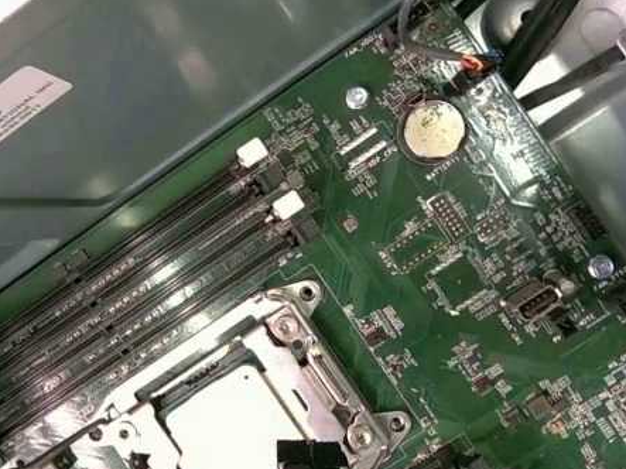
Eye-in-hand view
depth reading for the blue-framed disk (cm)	blue-framed disk not visible
the computer case wall at pixel (98, 122) z distance from camera (cm)	12
